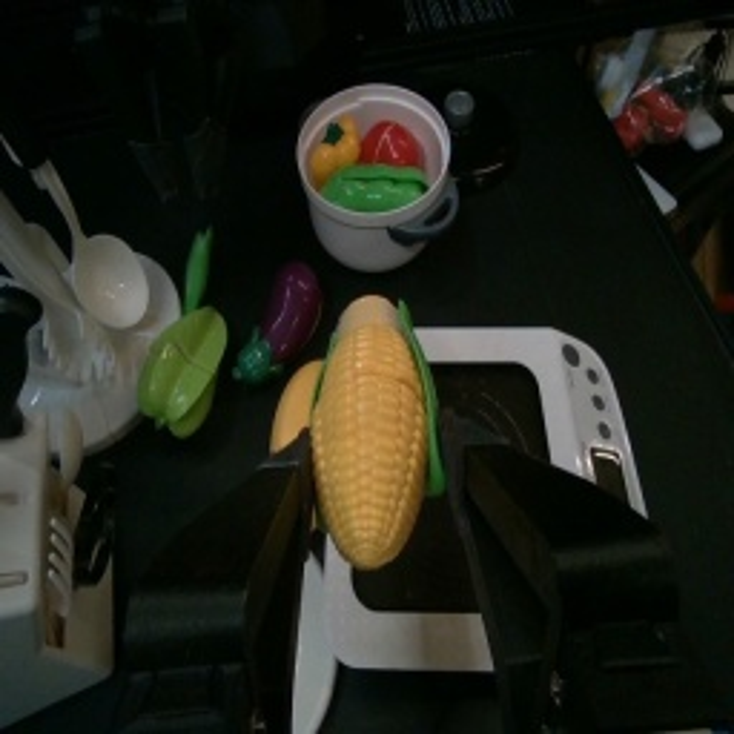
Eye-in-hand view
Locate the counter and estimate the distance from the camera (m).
<617, 273>, 0.341 m
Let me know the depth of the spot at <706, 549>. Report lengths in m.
0.261
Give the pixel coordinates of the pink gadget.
pink gadget not found
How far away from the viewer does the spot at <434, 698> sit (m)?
0.235
